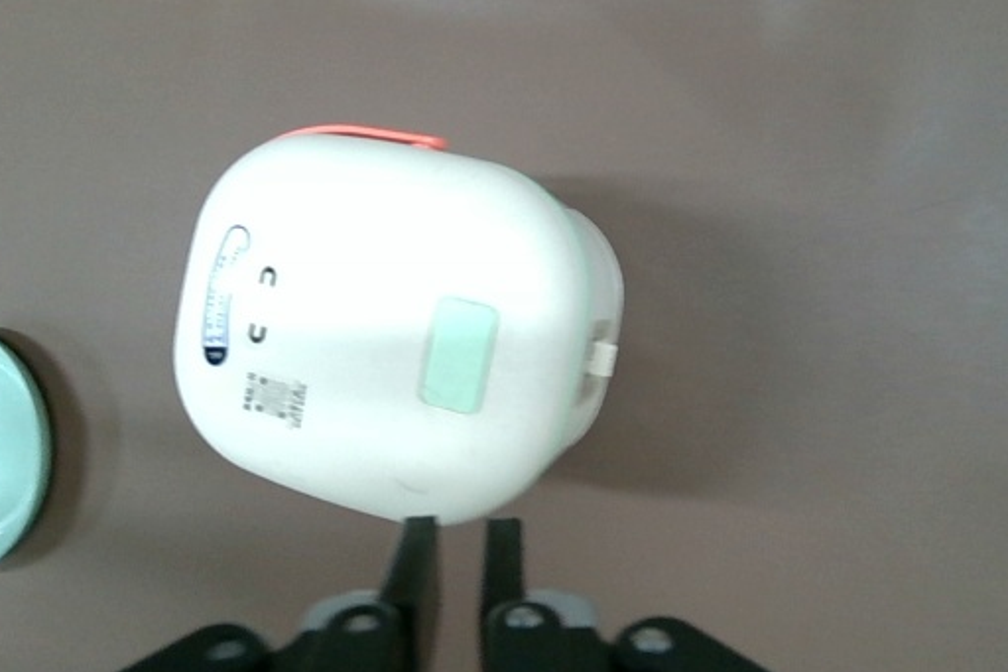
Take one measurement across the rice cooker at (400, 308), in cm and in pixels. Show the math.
True span ≈ 16.6 cm
Edge pixels: (335, 503), (452, 154)
Span in pixels = √((452 - 335)² + (503 - 154)²) = 368 px
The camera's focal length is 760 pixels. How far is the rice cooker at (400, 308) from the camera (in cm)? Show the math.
Depth = focal length · true span / span in pixels = 760 · 16.6 / 368 = 34.3 cm
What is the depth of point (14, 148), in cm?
63.5
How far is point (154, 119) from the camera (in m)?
0.592
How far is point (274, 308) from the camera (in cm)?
33.4
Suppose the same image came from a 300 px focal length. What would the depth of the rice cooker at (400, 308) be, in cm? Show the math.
Depth = focal length · true span / span in pixels = 300 · 16.6 / 368 = 13.5 cm
